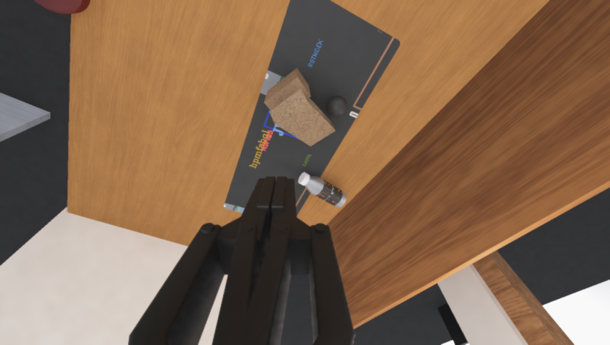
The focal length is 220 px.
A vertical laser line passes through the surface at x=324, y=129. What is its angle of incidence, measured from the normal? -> 37°
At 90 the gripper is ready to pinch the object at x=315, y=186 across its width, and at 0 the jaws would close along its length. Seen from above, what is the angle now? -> 36°
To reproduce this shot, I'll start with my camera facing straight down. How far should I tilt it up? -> 37°
